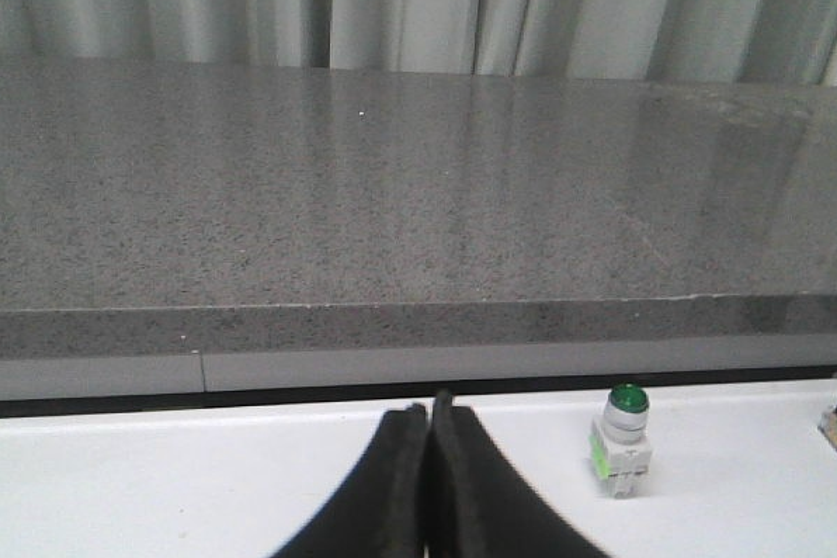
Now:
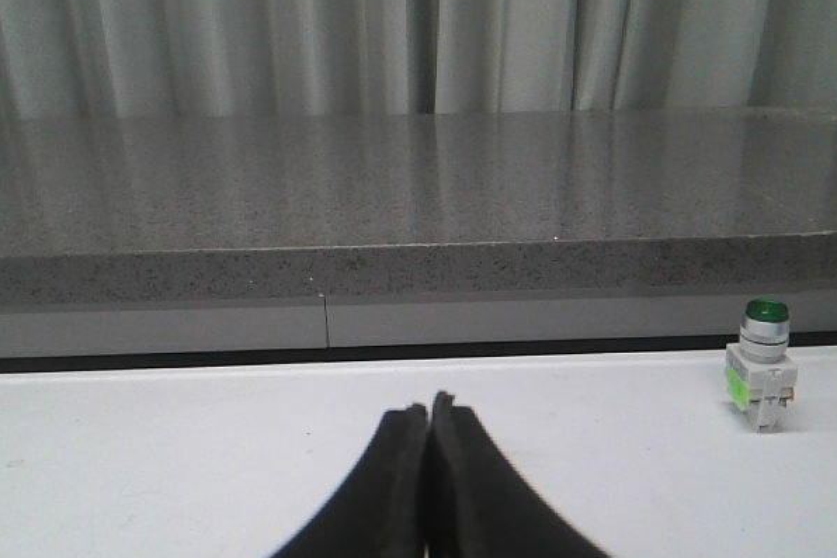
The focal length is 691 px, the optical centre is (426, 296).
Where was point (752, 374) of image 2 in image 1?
[611, 455]
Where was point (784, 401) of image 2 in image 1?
[639, 474]
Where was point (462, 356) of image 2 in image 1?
[344, 400]
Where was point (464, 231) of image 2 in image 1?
[348, 282]
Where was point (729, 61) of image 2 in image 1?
[632, 29]
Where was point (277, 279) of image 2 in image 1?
[146, 337]
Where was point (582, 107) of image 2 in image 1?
[483, 71]
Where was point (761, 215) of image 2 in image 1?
[637, 266]
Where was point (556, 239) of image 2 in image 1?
[440, 300]
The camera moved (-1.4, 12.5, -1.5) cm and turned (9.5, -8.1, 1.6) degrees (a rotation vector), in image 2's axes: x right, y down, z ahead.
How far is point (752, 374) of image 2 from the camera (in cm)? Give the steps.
In image 1: (611, 455)
Lens distortion: small
With the camera's turn undone = (611, 455) rotated by (-9.5, 8.1, -1.6) degrees = (741, 586)
Disparity in y = 586 − 374 = 212 px
Pixels from centre = 586 − 296 = 290 px
Depth = (focal length × move down − pixels from centre × move ahead) / disparity = (691 × 12.5 − 290 × (-1.5)) / 212 = (8637.5 − (-435)) / 212 = 9072.5 / 212 = 42.8 cm
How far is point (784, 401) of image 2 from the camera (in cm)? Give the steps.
In image 1: (639, 474)
Lens distortion: small
With the camera's turn undone = (639, 474) rotated by (-9.5, 8.1, -1.6) degrees = (776, 610)
Disparity in y = 610 − 401 = 209 px
Pixels from centre = 610 − 296 = 314 px
Depth = (focal length × move down − pixels from centre × move ahead) / disparity = (691 × 12.5 − 314 × (-1.5)) / 209 = (8637.5 − (-471)) / 209 = 9108.5 / 209 = 43.6 cm
